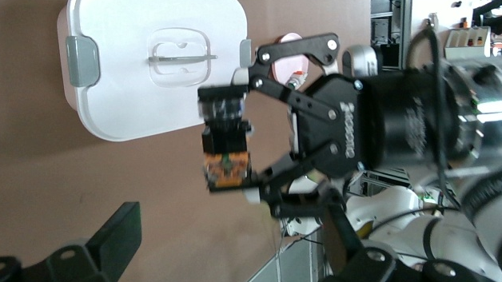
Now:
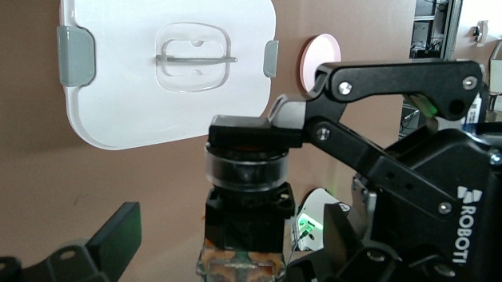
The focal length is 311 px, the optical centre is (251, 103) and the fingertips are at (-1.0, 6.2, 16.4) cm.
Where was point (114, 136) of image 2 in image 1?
[119, 128]
